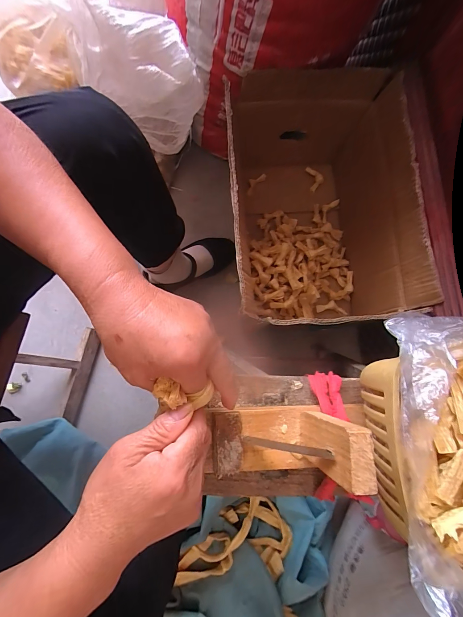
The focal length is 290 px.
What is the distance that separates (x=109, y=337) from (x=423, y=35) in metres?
0.660

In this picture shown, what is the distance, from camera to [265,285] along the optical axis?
24.92 inches

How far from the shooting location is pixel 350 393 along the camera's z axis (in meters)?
0.335

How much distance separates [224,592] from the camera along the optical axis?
1.713 feet

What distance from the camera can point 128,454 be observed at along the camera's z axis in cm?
19.9

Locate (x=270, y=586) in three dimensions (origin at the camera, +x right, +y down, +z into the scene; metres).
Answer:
(0.073, 0.528, 0.544)

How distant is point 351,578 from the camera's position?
1.649 feet

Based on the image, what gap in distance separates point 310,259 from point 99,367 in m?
0.536

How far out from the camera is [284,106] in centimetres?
57.8

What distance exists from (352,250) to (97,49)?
0.615 meters

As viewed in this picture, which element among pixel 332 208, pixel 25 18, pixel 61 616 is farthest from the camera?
pixel 332 208

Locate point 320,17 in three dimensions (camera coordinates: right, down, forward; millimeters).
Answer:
(124, -407, 401)

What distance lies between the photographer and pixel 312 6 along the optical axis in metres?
0.384

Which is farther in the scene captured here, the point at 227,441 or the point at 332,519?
the point at 332,519

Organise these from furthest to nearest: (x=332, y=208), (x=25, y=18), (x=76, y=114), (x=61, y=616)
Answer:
1. (x=332, y=208)
2. (x=25, y=18)
3. (x=76, y=114)
4. (x=61, y=616)

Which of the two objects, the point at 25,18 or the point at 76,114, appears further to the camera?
the point at 25,18

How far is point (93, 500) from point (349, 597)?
557 millimetres

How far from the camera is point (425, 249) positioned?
1.512 feet

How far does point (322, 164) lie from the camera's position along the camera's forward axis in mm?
727

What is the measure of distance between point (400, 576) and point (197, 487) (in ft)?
1.452

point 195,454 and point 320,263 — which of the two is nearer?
point 195,454

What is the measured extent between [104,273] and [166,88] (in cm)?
36.7

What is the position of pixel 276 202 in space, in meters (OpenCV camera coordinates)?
(0.113, -0.269, 0.725)
